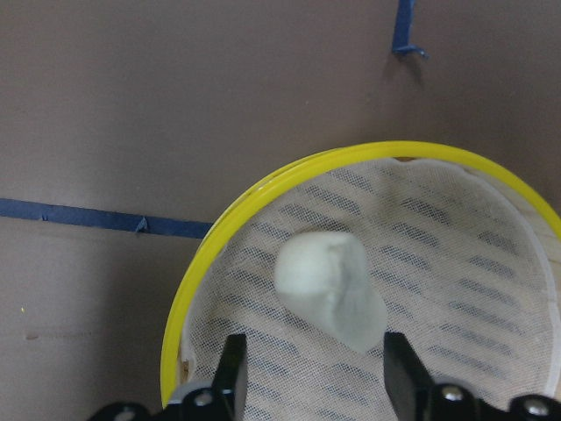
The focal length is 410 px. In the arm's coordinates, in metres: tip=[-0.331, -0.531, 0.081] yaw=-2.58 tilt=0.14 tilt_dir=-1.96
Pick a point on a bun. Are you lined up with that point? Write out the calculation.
Bun: pixel (330, 289)
Spot straight below the gripper: (294, 315)
Error right in the picture: about 0.018 m
Error up in the picture: about 0.016 m
Picture right, in the arm's axes = (cos(yaw), sin(yaw)) = (cos(-2.58), sin(-2.58)) = (-0.846, -0.533)
Picture up, in the arm's axes = (-sin(yaw), cos(yaw)) = (0.533, -0.846)
Move = error right * picture right + error up * picture up = 0.018 * (-0.846, -0.533) + 0.016 * (0.533, -0.846) = (-0.007, -0.023) m
New position = tip + move = (-0.331, -0.531) + (-0.007, -0.023) = (-0.338, -0.554) m
Length of the move = sqrt((-0.007)^2 + (-0.023)^2) = 0.024 m
Lined up (within 0.02 m)? 0.024 >= 0.02, so no
